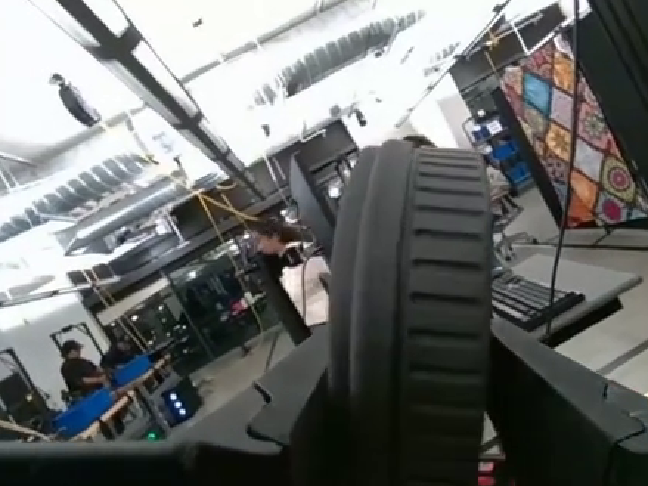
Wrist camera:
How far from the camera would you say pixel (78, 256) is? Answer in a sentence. The camera is 18.0 ft from pixel (78, 256).
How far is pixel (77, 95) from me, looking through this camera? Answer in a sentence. The camera is 11.6 ft from pixel (77, 95).
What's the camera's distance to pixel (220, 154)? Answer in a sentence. The camera is 13.2 ft from pixel (220, 154).
